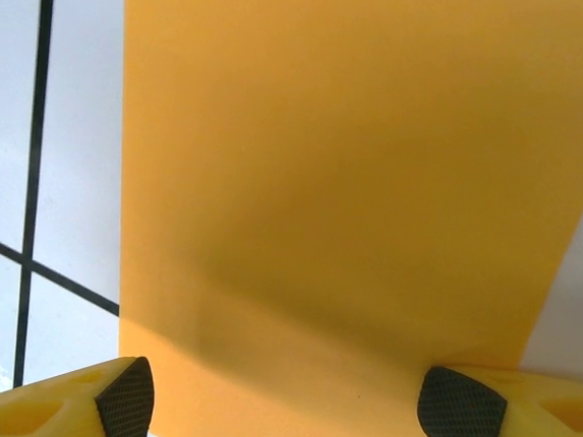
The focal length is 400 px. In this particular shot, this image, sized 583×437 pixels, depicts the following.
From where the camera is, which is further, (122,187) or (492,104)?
(122,187)

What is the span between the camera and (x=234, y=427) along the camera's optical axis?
0.110 meters

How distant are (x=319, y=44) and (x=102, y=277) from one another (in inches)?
3.30

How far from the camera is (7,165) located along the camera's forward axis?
0.110 metres

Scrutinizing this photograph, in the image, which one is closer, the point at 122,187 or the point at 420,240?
the point at 420,240

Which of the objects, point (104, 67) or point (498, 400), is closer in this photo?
point (498, 400)

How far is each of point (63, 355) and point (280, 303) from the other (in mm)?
80

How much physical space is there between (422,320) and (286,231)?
0.035 meters

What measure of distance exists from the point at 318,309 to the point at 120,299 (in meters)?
0.057

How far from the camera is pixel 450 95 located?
7.1cm

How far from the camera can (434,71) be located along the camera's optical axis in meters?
0.071

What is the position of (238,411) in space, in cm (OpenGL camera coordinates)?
(-1.4, -5.3, -10.8)

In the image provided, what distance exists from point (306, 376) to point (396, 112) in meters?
0.065

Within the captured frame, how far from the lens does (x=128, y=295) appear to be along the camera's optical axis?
109 mm

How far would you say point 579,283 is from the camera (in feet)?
0.237

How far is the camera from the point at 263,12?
78 millimetres

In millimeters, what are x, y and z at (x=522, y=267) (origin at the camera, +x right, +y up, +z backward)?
(43, -9, -75)

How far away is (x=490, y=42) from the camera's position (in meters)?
0.067

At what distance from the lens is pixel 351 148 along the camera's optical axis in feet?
0.261

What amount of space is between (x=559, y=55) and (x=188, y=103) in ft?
0.228

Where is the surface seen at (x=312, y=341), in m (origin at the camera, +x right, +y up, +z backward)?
(0.005, -0.029, -0.094)
